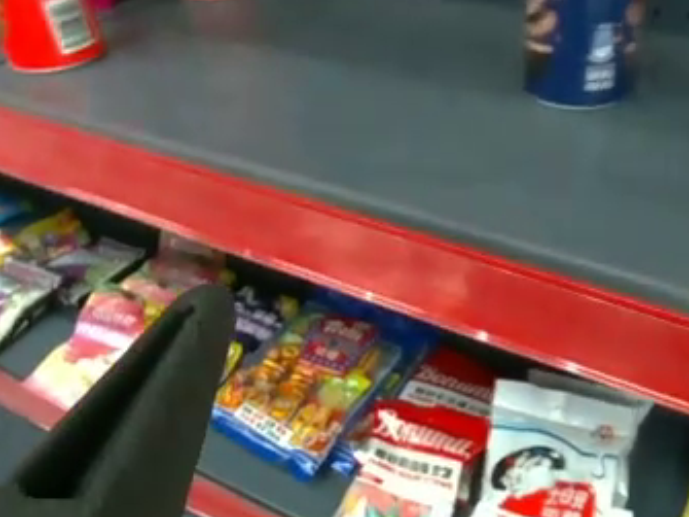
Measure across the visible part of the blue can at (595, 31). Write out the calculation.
Physical span ≈ 6.1 cm
Endpoints: (527, 31), (636, 31)
Span in the image = 636 - 527 = 109 px
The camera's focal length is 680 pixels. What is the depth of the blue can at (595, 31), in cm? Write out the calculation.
Depth = focal length × physical span / span in the image = 680 × 6.1 / 109 = 38.1 cm
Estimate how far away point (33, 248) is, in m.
0.995
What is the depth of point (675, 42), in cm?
48.7
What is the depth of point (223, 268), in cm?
93.5
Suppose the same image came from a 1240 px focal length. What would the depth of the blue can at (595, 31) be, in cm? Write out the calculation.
Depth = focal length × physical span / span in the image = 1240 × 6.1 / 109 = 69.4 cm
